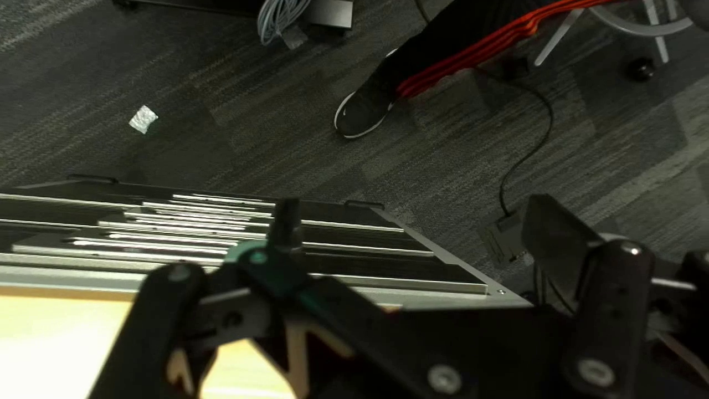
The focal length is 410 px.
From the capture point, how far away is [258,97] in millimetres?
1059

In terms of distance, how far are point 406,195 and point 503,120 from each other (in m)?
0.344

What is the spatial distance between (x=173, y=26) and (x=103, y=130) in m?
0.319

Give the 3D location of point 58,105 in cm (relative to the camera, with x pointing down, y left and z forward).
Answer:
(-24.0, 74.5, 102.1)

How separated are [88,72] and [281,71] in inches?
18.81

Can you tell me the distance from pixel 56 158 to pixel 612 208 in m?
1.535

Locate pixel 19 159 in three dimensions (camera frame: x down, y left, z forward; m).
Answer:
(-0.105, 0.843, 1.022)

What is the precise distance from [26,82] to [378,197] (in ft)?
3.061

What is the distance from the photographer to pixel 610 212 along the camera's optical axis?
3.955ft

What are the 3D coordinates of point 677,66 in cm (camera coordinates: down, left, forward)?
(-39.0, -93.4, 118.1)

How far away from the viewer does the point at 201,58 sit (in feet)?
3.399

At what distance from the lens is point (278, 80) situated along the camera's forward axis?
1.058 metres

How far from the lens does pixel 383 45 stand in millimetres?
1070

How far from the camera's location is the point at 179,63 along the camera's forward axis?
1.033 m

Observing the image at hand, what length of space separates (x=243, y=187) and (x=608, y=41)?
3.626 ft

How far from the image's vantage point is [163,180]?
106.7cm

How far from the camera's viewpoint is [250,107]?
1.061 meters

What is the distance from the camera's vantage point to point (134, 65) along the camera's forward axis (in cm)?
102.6
